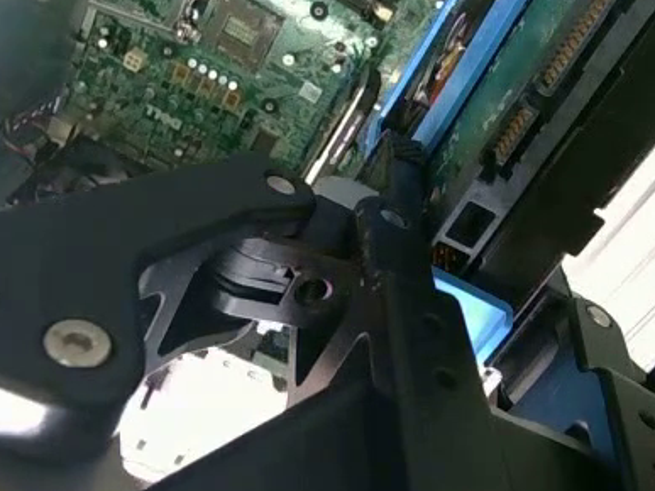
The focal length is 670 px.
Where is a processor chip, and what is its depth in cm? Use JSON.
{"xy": [242, 29], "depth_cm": 43.3}
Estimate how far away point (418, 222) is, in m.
0.121
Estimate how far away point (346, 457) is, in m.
0.074
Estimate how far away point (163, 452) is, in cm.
68.2
